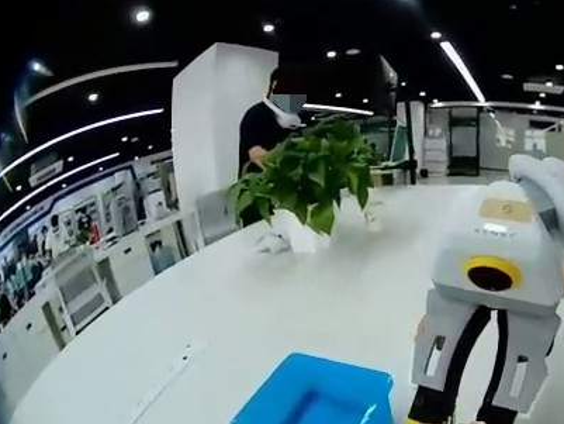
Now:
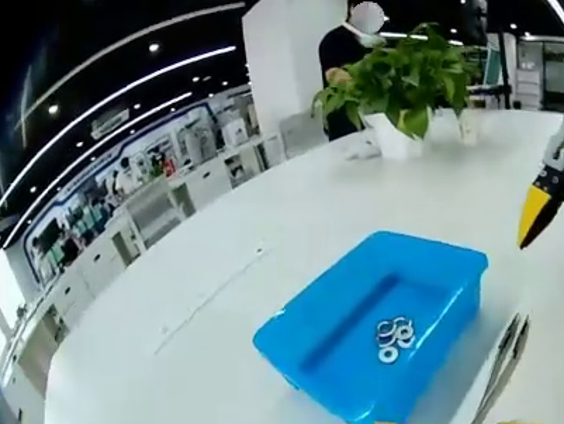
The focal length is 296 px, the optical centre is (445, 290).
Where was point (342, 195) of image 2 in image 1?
[256, 297]
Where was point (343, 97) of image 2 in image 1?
[255, 193]
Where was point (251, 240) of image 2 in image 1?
[176, 344]
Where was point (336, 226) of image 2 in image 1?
[254, 334]
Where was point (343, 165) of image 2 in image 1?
[256, 259]
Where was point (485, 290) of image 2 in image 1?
[396, 399]
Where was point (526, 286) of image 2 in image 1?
hidden
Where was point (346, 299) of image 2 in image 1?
[273, 418]
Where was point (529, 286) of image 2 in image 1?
hidden
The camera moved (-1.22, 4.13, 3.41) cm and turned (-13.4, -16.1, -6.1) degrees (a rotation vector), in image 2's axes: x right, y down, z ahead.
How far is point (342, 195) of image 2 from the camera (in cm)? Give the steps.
Same point in image 1: (256, 297)
Lens distortion: too large to triangulate
Estimated depth ~ 53.2 cm
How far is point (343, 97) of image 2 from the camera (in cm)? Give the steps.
Same point in image 1: (255, 193)
Lens distortion: too large to triangulate
Estimated depth ~ 53.0 cm
